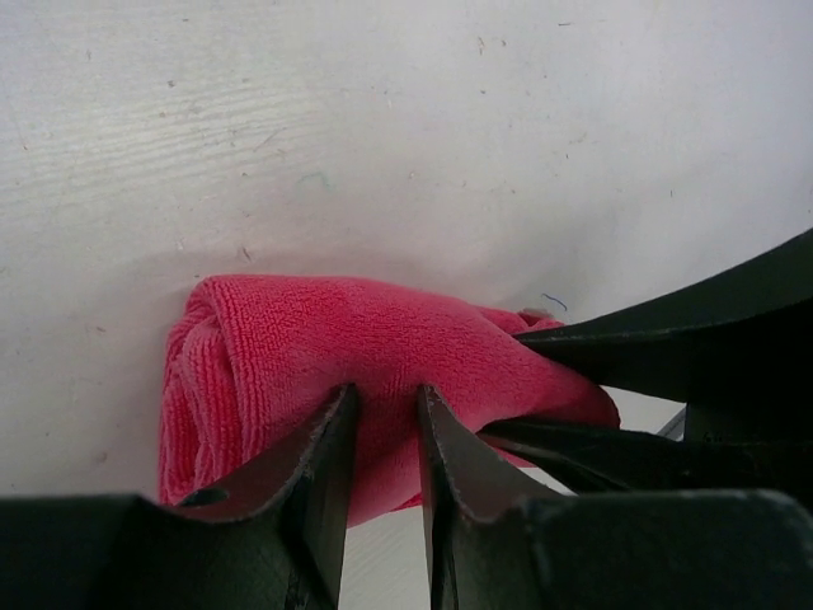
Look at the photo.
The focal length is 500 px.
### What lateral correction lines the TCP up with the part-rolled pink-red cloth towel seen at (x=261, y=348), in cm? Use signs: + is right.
-3.1

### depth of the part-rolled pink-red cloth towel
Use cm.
12.6

